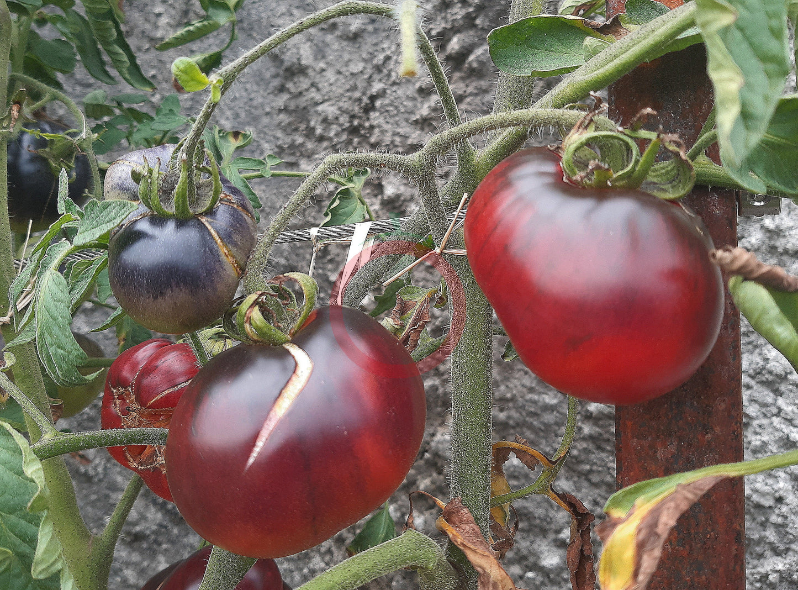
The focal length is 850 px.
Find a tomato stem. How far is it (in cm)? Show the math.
Pixel: (98, 441)
Edge pixels: (30, 447), (168, 433)
Apparent size = √((168 − 30)² + (447 − 433)²) = 139 px
True size ≈ 4.7 cm
Depth = focal length × true size ÷ apparent size = 850 × 4.7 ÷ 139 = 28.7 cm
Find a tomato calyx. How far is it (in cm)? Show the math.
Pixel: (627, 158)
Edge pixels: (563, 143), (693, 170)
Apparent size = √((693 − 563)² + (170 − 143)²) = 133 px
True size ≈ 3.7 cm
Depth = focal length × true size ÷ apparent size = 850 × 3.7 ÷ 133 = 23.6 cm
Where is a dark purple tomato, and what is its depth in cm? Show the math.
Pixel: (294, 436)
Edge pixels: (182, 512), (410, 357)
Apparent size = √((410 − 182)² + (512 − 357)²) = 276 px
True size ≈ 7.5 cm
Depth = focal length × true size ÷ apparent size = 850 × 7.5 ÷ 276 = 23.1 cm
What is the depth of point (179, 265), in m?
0.257
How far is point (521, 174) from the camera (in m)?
0.238
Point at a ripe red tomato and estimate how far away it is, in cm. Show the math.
Pixel: (595, 279)
Edge pixels: (477, 188), (699, 363)
Apparent size = √((699 − 477)² + (363 − 188)²) = 283 px
True size ≈ 7.4 cm
Depth = focal length × true size ÷ apparent size = 850 × 7.4 ÷ 283 = 22.2 cm
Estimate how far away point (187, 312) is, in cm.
26.2
